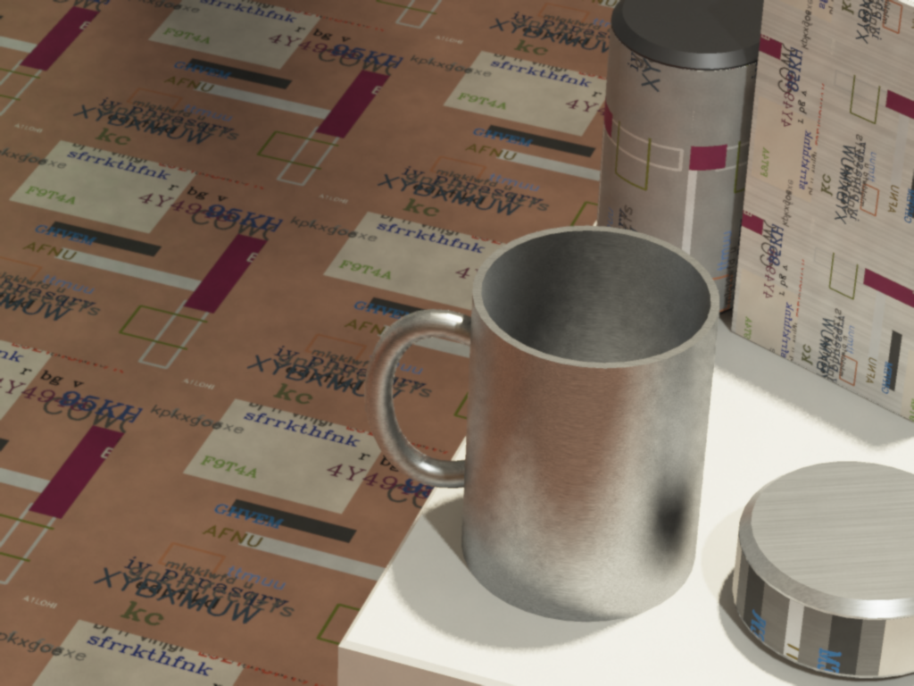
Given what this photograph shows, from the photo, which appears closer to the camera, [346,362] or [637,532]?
[637,532]

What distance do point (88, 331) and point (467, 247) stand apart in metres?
0.330

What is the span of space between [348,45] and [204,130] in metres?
0.194

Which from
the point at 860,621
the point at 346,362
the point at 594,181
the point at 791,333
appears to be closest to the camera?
the point at 860,621

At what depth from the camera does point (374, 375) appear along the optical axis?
1.189 meters

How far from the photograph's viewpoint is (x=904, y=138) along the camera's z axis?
123.3 cm

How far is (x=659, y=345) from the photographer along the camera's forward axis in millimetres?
1211

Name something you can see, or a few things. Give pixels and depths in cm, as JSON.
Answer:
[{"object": "can", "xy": [681, 126], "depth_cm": 128.5}]

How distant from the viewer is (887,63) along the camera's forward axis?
1.223 metres

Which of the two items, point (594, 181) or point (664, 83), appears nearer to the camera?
point (664, 83)

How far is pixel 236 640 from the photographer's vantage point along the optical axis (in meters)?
2.423

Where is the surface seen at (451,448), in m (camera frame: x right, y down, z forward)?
(-0.004, 0.081, 2.612)

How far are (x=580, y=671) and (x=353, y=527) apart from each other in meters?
1.365

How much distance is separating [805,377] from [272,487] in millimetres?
1285

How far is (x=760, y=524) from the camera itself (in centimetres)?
118.4

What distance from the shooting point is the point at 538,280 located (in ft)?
3.939

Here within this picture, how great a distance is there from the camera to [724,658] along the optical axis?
1179 millimetres

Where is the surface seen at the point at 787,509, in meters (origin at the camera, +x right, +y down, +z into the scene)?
(0.115, 0.058, 1.191)
